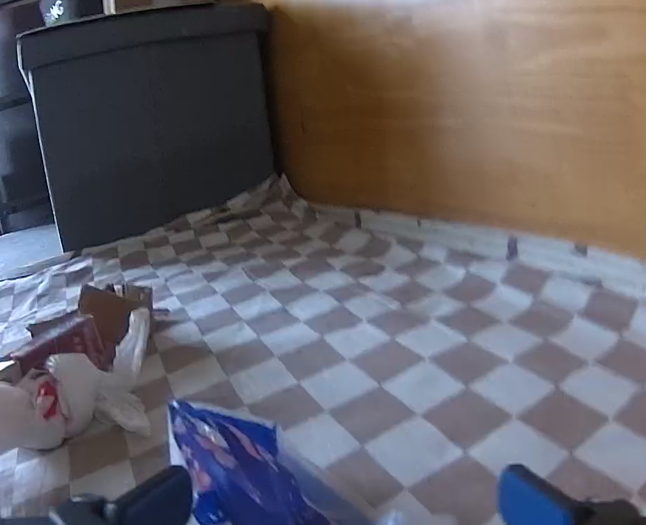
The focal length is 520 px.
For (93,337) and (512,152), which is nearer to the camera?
(93,337)

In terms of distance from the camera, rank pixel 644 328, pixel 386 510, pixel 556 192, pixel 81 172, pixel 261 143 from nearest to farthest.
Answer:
pixel 386 510, pixel 644 328, pixel 556 192, pixel 81 172, pixel 261 143

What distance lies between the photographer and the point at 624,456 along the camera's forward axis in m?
0.208

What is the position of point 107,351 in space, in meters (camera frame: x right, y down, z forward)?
(-0.157, 0.060, 0.352)

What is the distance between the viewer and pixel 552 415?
24.8 centimetres

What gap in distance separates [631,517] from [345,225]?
602 millimetres

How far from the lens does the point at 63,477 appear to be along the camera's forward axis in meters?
0.251

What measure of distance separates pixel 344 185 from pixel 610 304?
41.7 centimetres

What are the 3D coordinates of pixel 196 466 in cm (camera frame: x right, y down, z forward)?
(-4.4, 6.7, 16.1)

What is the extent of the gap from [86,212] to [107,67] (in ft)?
0.696

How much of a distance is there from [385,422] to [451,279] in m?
0.202

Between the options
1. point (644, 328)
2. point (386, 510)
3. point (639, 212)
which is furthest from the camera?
point (639, 212)

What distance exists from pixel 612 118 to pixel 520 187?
115 mm

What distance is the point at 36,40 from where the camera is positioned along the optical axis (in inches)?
23.50

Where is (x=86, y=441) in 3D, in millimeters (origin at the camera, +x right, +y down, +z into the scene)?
(-149, 105, 285)

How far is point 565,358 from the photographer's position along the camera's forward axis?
29.7 cm

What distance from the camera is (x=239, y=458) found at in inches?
6.21

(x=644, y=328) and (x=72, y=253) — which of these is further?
(x=72, y=253)

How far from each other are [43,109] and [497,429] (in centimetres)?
69.1

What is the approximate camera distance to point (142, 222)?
29.00 inches

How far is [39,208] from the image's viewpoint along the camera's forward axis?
4.319 ft

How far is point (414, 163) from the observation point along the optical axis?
553 millimetres

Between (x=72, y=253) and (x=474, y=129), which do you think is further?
(x=72, y=253)
